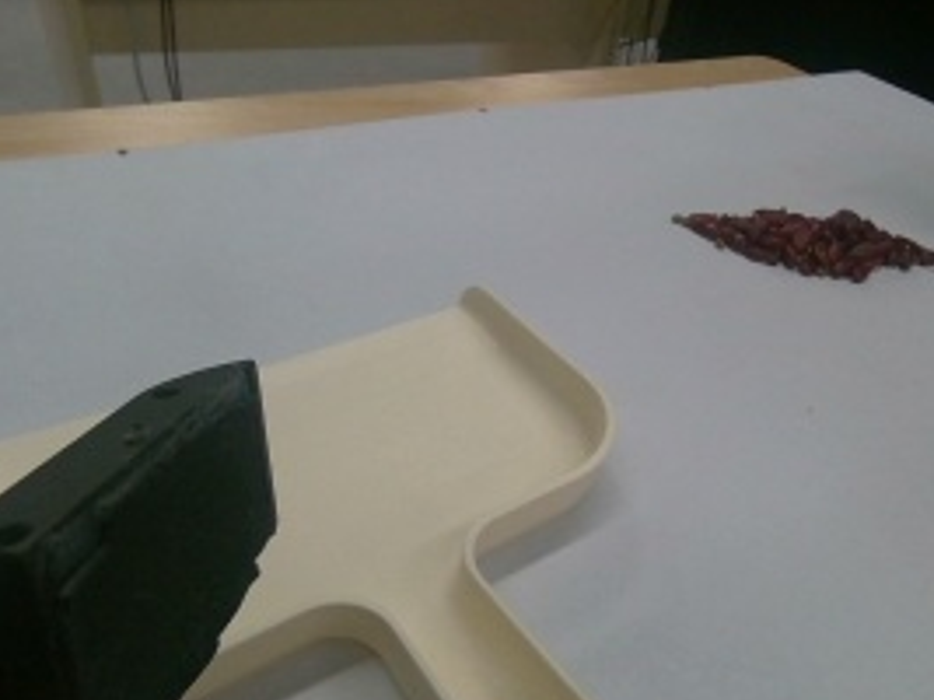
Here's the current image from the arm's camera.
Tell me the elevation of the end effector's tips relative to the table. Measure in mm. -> 102 mm
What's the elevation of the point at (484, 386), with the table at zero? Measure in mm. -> 0 mm
